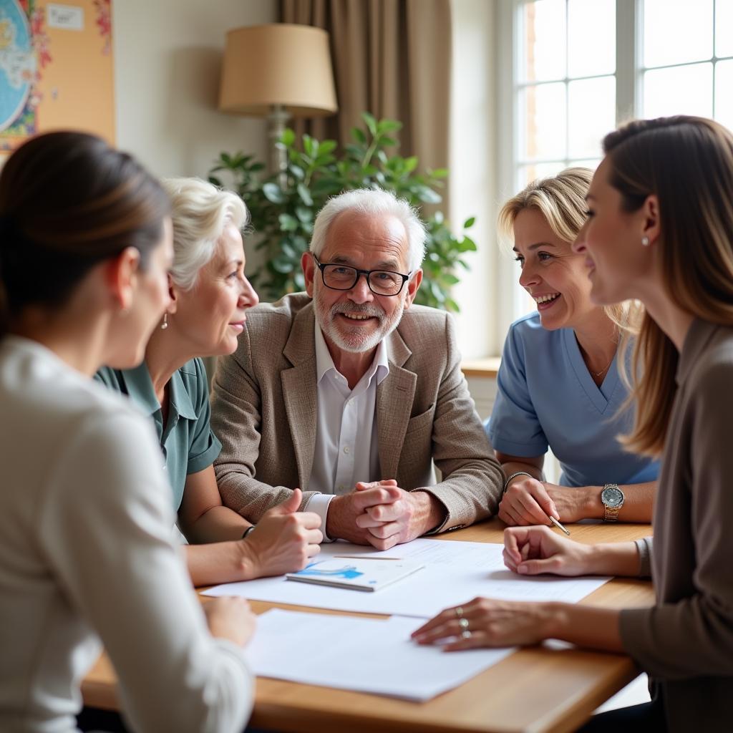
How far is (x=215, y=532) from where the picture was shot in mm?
1898

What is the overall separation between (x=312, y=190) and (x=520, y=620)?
289 centimetres

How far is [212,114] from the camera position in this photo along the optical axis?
438 cm

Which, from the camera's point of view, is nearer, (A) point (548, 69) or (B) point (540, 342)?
(B) point (540, 342)

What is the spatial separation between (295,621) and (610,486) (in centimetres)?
89

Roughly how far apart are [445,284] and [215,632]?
9.43ft

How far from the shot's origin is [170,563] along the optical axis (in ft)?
3.09

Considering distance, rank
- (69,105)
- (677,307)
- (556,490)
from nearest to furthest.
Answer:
(677,307) < (556,490) < (69,105)

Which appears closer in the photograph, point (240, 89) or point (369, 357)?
point (369, 357)

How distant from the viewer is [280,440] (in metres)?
2.21

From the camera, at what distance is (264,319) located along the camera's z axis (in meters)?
2.30

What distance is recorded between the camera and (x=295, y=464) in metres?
2.21

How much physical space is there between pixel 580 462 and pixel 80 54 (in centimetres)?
273

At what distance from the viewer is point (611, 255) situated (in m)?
1.38

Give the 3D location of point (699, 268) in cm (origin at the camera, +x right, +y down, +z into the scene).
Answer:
(45, -13, 129)

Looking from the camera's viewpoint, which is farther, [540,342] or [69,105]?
[69,105]

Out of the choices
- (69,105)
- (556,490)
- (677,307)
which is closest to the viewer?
(677,307)

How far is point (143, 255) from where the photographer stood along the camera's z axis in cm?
106

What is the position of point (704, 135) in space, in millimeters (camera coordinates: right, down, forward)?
(461, -315, 1302)

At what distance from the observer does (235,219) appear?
1.94m

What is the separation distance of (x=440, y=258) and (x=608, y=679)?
2.84 m

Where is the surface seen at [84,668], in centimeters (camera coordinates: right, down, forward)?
(-31, 33, 105)

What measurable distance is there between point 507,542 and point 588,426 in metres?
0.73
